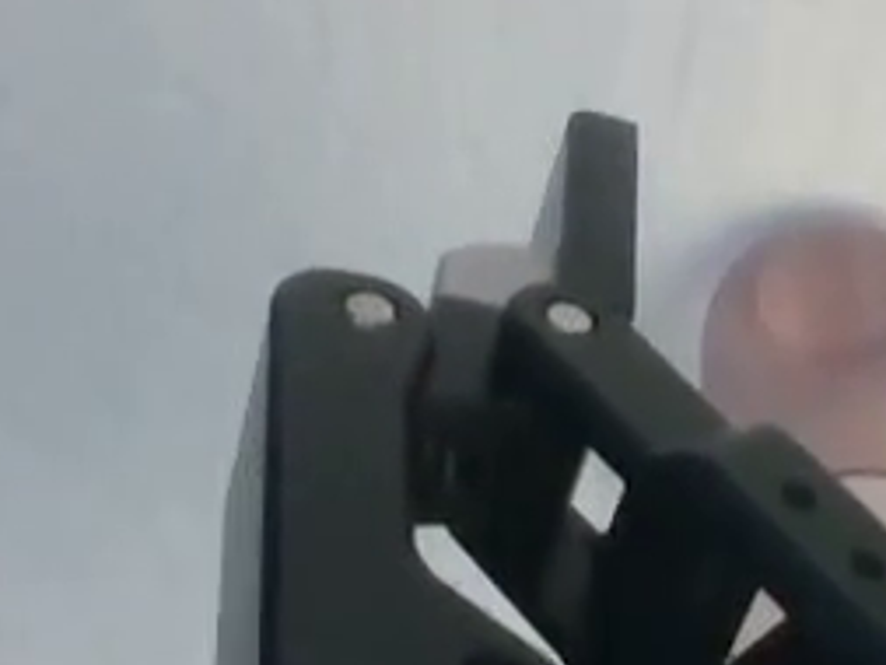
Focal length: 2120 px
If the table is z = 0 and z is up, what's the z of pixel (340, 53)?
Approximately 0.0 inches
